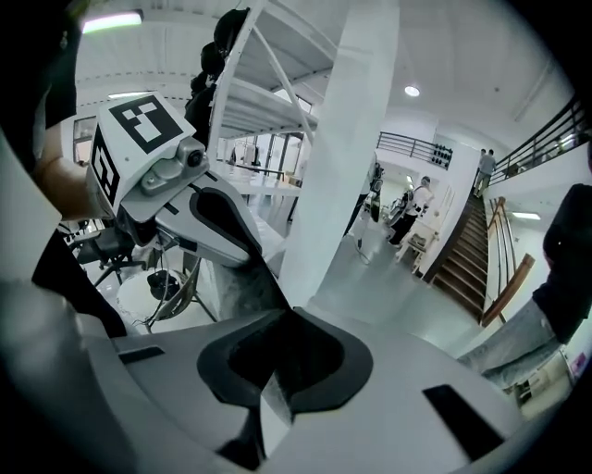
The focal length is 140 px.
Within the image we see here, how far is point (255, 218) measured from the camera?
139.2cm

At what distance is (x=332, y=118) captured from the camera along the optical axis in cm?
51.6

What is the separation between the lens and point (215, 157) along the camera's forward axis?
421 millimetres

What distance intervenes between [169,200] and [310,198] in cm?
65.3

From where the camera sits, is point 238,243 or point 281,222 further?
point 281,222

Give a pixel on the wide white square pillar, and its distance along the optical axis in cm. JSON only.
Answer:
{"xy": [338, 139], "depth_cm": 53.5}

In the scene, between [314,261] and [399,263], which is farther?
[399,263]

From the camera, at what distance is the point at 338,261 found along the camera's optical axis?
5.559 ft

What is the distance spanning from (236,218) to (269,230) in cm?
110.0

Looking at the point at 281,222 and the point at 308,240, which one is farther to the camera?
the point at 281,222

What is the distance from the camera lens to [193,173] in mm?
124

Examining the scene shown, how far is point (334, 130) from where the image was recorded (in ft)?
1.740

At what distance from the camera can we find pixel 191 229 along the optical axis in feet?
0.368

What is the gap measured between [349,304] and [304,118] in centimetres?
137.2

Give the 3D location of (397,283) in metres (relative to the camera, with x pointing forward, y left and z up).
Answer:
(1.563, -1.383, -0.610)

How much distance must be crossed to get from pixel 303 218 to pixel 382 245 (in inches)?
99.70

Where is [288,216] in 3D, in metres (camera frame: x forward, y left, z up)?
(2.660, 0.096, 0.416)

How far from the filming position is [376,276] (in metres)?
1.614
